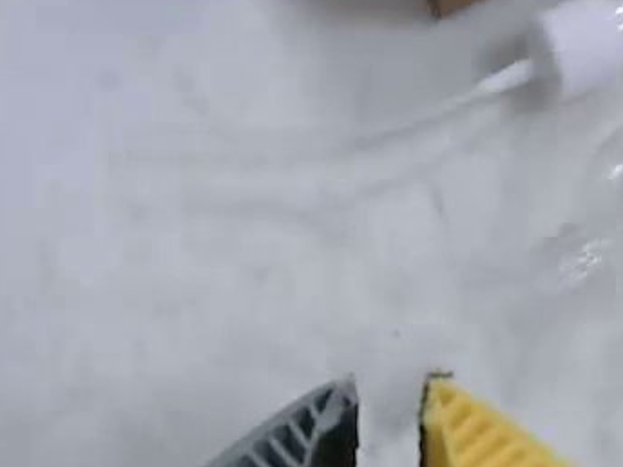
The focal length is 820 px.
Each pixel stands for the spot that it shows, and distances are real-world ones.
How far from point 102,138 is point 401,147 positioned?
0.085 metres

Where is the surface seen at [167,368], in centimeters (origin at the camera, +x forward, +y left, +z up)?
(21.4, 3.6, -3.5)

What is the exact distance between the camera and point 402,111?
0.220 metres

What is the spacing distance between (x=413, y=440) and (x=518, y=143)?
3.17 inches

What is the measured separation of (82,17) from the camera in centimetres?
25.5

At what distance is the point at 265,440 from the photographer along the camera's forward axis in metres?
0.114

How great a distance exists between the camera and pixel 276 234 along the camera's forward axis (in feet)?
0.716

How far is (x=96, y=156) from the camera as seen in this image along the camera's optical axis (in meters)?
0.239

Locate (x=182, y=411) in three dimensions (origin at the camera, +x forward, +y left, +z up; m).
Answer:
(0.209, 0.032, -0.045)

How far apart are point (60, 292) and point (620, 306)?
14.6 centimetres

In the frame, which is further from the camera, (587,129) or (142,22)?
(142,22)

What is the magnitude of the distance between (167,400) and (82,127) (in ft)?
0.275

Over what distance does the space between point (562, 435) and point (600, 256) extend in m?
0.045

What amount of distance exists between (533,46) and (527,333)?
7.8cm

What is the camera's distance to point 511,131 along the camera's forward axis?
0.690 ft

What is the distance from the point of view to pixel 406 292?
0.204 meters

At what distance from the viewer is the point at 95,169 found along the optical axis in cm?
23.8

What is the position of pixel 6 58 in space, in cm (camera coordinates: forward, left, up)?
(25.8, 8.9, 5.1)

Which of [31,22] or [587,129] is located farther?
[31,22]

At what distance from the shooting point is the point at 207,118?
0.769 ft
